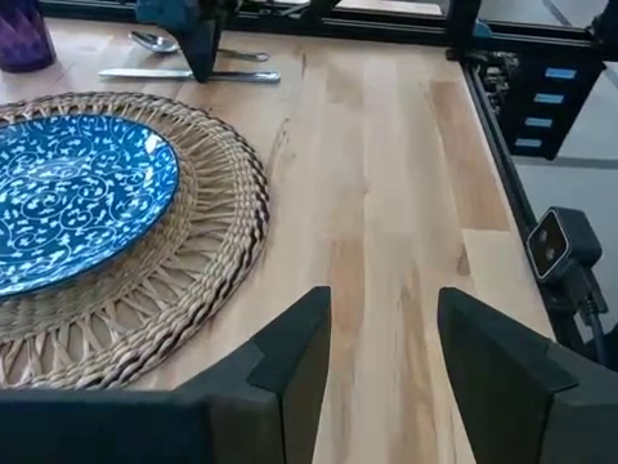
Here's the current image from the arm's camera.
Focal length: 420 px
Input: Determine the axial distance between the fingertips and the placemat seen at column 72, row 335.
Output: 14.4 centimeters.
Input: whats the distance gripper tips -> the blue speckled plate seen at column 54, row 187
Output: 37.4 centimeters.
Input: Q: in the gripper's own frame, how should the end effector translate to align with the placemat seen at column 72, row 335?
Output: Left by 19.6 centimeters; down by 10.4 centimeters.
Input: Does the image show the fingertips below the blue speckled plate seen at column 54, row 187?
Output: Yes.
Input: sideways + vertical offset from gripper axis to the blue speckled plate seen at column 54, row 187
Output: Left by 26.7 centimeters; down by 2.9 centimeters.
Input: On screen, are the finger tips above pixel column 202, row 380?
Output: Yes.
